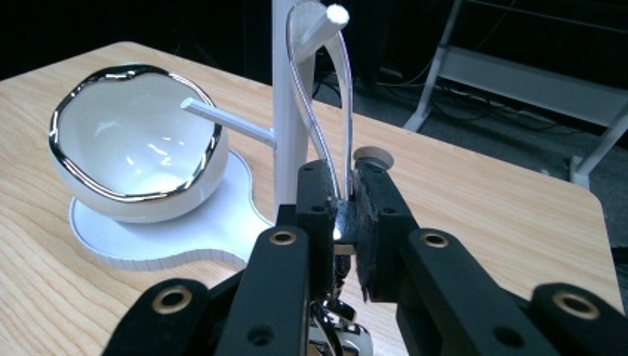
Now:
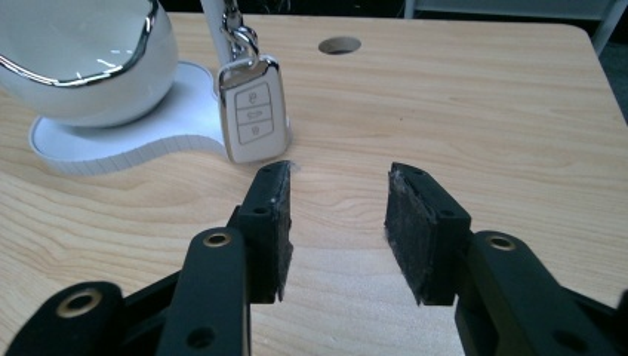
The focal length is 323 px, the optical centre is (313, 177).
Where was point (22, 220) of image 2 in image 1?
[52, 314]
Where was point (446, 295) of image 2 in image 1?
on the gripper
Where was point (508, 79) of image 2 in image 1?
[526, 245]
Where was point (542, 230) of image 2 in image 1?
out of view
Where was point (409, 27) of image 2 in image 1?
[440, 152]
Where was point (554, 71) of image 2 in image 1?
[569, 246]
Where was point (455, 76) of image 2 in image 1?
[478, 228]
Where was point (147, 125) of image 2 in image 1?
[185, 226]
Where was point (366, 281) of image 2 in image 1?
out of view
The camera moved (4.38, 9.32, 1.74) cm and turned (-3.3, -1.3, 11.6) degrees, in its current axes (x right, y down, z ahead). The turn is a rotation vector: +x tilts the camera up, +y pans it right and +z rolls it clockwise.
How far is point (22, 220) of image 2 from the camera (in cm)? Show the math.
Match in image 1: (52, 314)
Lens distortion: small
Corrected for the turn = (52, 314) rotated by (3.3, 1.3, -11.6) degrees = (100, 337)
Shift in y = 337 - 220 = 117 px
Pixels from centre = 337 - 177 = 160 px
Depth = (focal length * move down - pixels from centre * move ahead) / shift = (323 * 9.32 - 160 * 1.74) / 117 = (3010.36 - 278.4) / 117 = 2731.96 / 117 = 23.4 cm
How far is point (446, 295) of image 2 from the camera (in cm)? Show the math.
Match in image 1: it moves with the camera, so can't triangulate
Depth by eye ~ 7.9 cm
